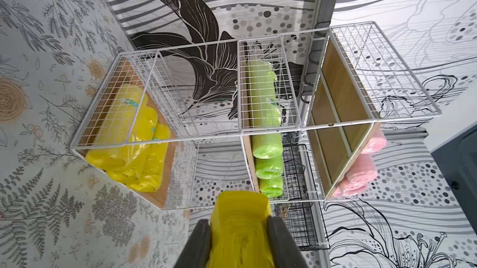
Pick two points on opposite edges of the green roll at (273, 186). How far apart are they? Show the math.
Actual span ≈ 4.9 cm
Opposite edges: (260, 189), (283, 185)
Span in pixels = √((283 − 260)² + (189 − 185)²) = 23 px
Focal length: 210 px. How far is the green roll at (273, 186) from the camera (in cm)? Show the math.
Depth = focal length × actual span / span in pixels = 210 × 4.9 / 23 = 44.7 cm
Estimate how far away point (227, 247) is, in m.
0.071
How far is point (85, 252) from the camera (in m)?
0.296
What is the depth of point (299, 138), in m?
0.816
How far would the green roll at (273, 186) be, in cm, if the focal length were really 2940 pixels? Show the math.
Depth = focal length × actual span / span in pixels = 2940 × 4.9 / 23 = 626.3 cm
